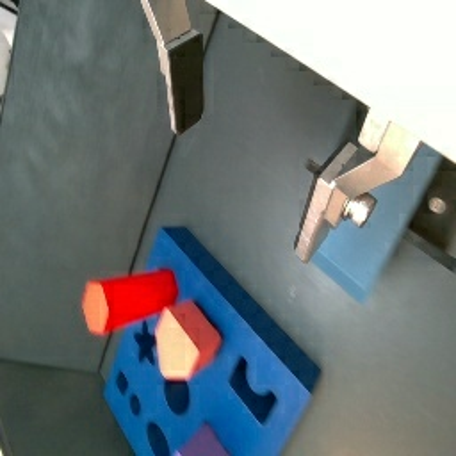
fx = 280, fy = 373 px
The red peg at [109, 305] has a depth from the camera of 27.0 cm.
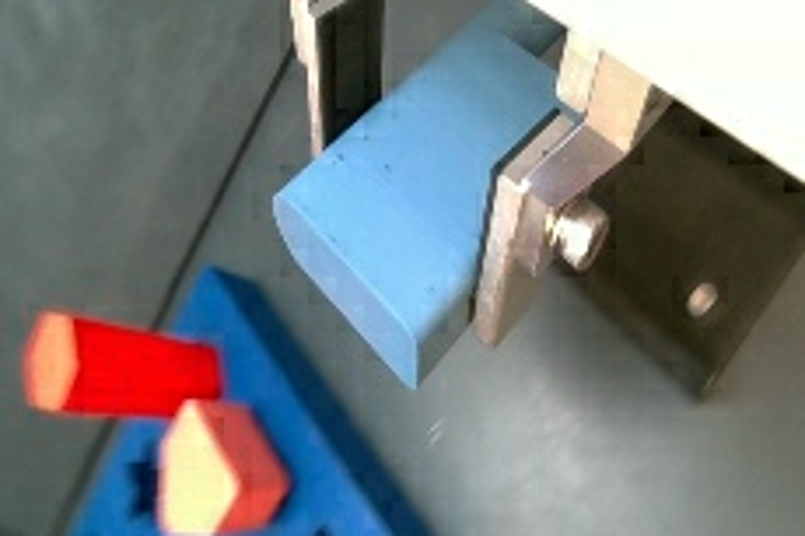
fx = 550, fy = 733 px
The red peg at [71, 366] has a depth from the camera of 27.1 cm.
